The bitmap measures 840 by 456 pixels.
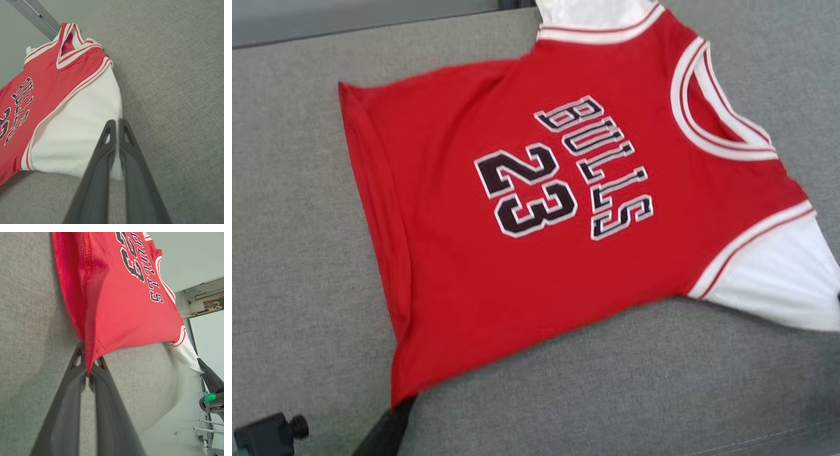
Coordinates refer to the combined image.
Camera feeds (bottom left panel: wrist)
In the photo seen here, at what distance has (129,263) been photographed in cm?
21.4

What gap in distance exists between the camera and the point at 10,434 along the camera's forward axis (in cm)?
8.3

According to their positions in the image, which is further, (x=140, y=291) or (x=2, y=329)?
(x=140, y=291)

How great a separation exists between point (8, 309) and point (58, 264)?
59 mm

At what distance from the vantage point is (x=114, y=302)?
162 millimetres

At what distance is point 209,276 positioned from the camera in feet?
3.725

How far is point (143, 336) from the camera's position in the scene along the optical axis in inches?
8.31

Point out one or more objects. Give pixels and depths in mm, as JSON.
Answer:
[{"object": "garment", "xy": [118, 300], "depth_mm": 168}]

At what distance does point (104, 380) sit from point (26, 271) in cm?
8.9

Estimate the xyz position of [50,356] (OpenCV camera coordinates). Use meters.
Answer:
(-0.046, 0.010, 0.108)

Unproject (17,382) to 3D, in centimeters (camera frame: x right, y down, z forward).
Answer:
(-5.9, 2.5, 8.7)

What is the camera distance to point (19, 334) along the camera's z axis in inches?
3.46

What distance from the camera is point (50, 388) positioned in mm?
107

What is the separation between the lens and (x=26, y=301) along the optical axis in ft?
0.306

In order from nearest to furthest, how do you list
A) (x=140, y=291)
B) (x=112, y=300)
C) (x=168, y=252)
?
1. (x=112, y=300)
2. (x=140, y=291)
3. (x=168, y=252)

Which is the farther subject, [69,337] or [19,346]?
[69,337]

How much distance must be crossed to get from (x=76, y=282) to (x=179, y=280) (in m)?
1.198

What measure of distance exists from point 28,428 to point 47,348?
5.6cm
